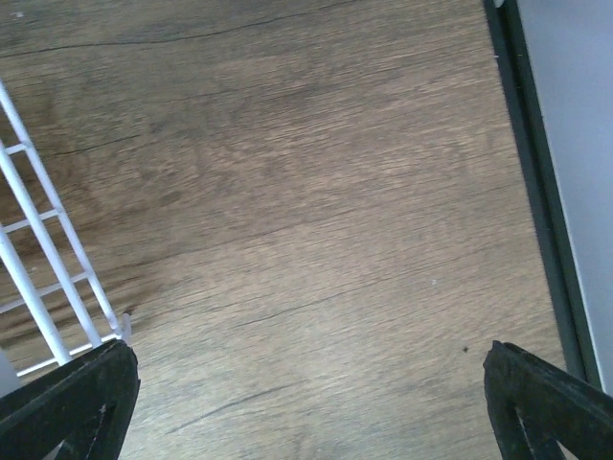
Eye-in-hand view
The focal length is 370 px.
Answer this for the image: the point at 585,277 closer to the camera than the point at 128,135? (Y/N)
N
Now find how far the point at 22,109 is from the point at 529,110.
30.0 cm
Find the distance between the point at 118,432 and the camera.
8.6 cm
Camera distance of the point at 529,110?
25.5 cm
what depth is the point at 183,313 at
19.5 cm
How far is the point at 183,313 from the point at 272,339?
4.9 cm
